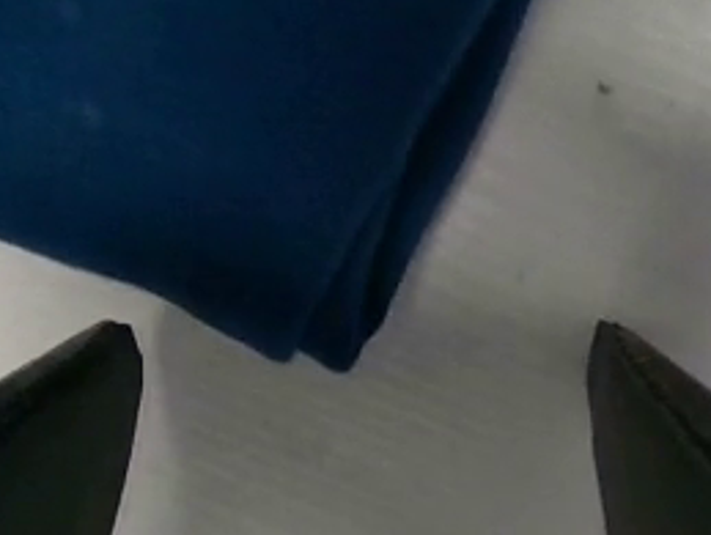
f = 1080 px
Estimate the distance from the camera to the spot at <240, 15>. Give it in centimetres. Use a full sentence.
The z-distance from the camera to the spot at <240, 15> is 13.8 cm.
Estimate the distance from the camera to the spot at <177, 116>. Give it in centimetres. Use a full sentence.
The camera depth at the spot at <177, 116> is 14.4 cm.
Between the spot at <83, 393> and the spot at <50, 86>, how far is it in centimetres? Use a full sentence.
Between the spot at <50, 86> and the spot at <83, 393>, the distance is 4.4 cm.
